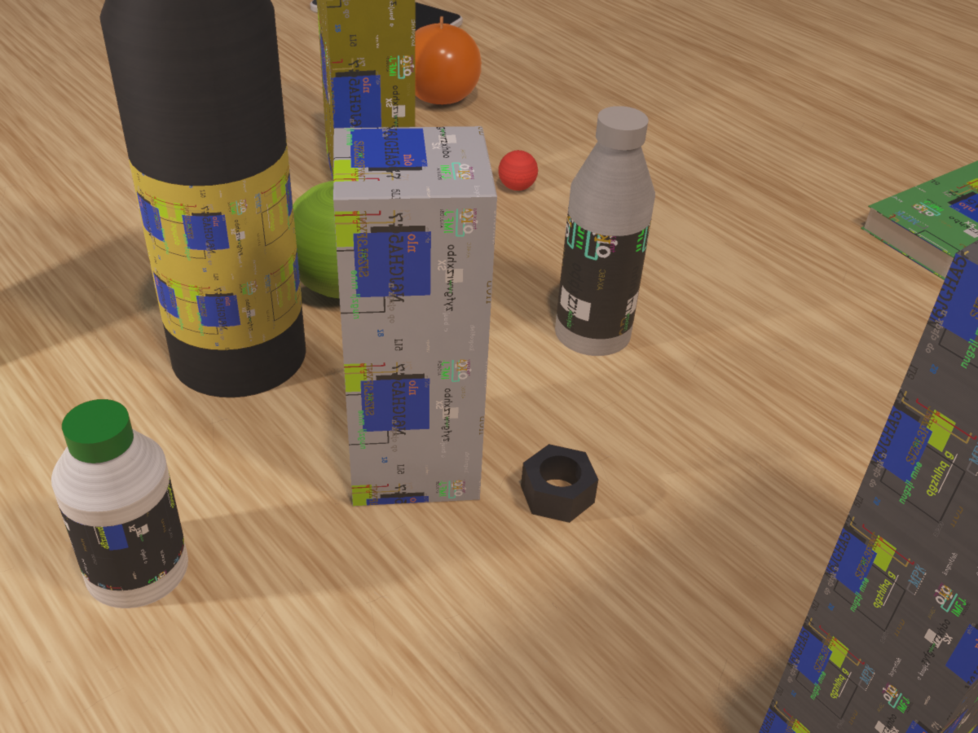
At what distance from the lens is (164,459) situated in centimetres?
51.5

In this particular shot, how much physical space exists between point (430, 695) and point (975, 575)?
27.7 centimetres

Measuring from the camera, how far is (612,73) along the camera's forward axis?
1036 millimetres

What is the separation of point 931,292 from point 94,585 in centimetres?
61.0

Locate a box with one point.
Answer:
(414, 308)

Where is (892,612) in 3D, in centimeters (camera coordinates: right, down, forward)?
(13.7, 8.4, 35.6)

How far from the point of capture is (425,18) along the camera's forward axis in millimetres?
1097

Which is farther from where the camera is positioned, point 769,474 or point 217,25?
point 769,474

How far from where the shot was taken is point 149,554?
1.709ft

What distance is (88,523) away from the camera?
1.627 ft

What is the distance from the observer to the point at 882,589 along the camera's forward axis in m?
0.355

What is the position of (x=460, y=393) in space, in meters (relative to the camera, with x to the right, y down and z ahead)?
(-0.015, 0.014, 0.548)

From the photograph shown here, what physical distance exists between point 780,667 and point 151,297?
1.578ft

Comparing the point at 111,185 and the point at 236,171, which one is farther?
the point at 111,185

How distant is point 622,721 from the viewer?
50.4cm

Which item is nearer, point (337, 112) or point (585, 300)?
point (585, 300)

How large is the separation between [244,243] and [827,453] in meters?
0.374

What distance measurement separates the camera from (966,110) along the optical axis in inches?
39.76
